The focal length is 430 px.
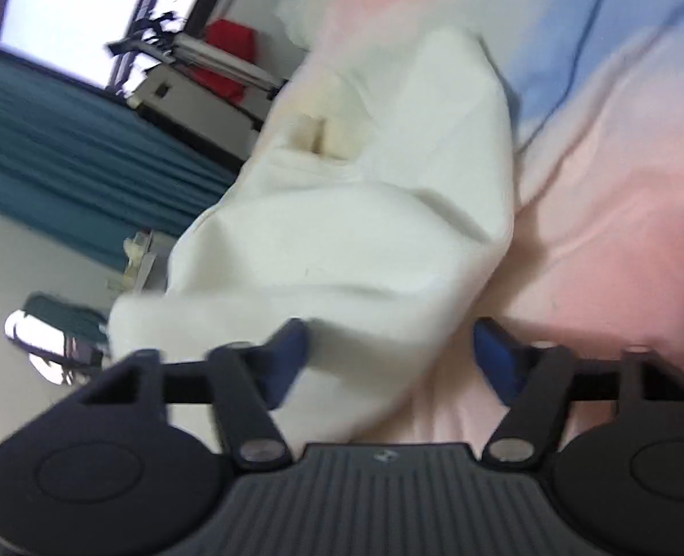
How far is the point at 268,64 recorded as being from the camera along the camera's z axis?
1533 mm

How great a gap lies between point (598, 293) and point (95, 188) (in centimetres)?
211.4

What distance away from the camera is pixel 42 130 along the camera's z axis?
149.7cm

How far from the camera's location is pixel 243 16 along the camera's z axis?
139.5 cm

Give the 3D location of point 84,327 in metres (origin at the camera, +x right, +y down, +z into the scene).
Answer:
(-1.226, 0.266, 1.759)

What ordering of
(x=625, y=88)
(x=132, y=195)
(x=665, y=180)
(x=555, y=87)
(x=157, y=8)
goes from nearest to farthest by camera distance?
1. (x=665, y=180)
2. (x=625, y=88)
3. (x=555, y=87)
4. (x=157, y=8)
5. (x=132, y=195)

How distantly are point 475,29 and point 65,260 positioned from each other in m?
2.300

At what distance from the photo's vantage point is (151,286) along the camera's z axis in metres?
1.736

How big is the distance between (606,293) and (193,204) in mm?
1962

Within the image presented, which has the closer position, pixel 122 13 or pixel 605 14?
pixel 605 14

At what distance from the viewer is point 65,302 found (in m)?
1.790

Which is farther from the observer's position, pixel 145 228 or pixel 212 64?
pixel 145 228

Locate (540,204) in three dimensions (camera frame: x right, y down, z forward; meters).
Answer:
(0.085, -0.030, 0.167)

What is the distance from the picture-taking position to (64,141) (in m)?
1.562

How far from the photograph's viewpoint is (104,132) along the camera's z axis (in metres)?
1.577

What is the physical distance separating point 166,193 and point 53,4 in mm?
1099

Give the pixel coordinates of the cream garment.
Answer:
(381, 226)

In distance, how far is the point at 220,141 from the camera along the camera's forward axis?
41.45 inches
